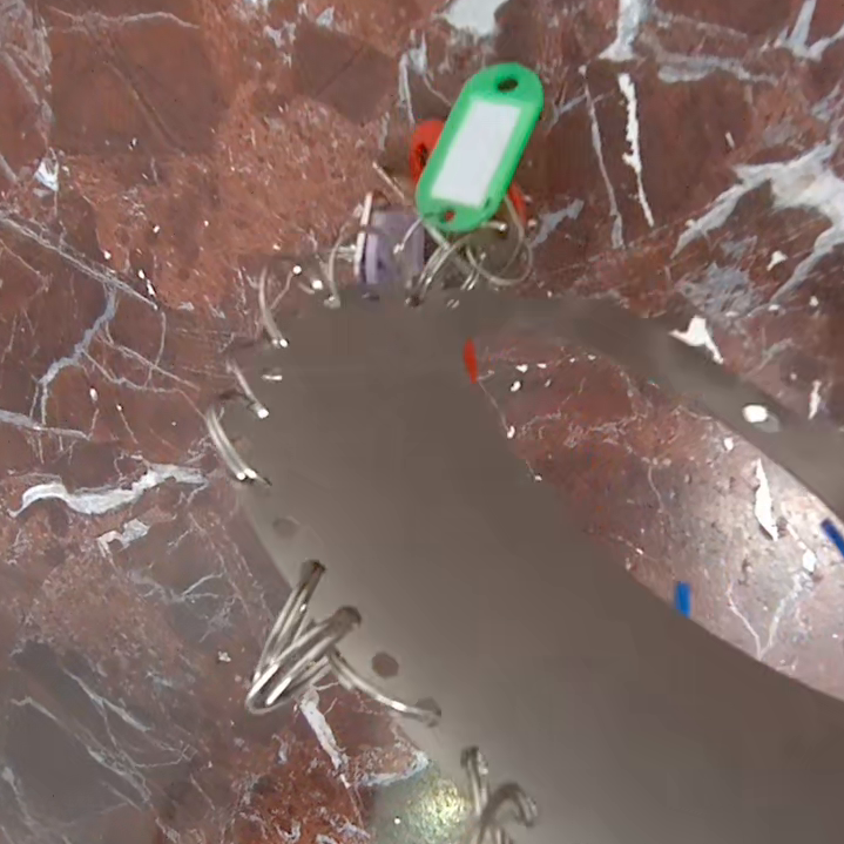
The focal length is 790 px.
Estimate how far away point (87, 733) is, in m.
0.429
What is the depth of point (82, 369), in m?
0.319
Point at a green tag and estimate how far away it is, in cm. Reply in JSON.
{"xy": [498, 109], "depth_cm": 16.6}
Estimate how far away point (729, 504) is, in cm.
23.3
